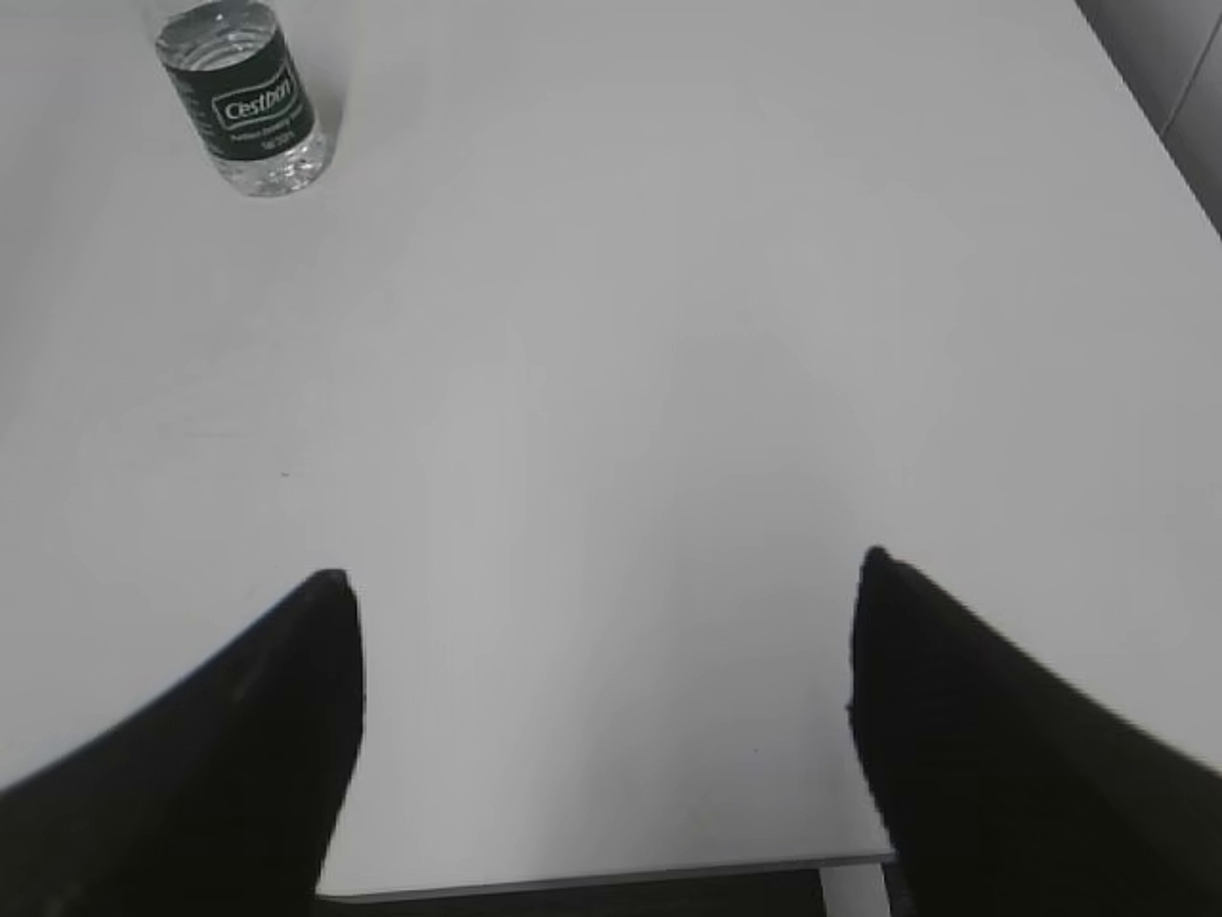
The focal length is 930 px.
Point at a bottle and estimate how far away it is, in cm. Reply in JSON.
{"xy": [222, 48], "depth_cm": 44.0}
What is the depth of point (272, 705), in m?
0.092
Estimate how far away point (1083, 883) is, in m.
0.067
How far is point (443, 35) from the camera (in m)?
0.579
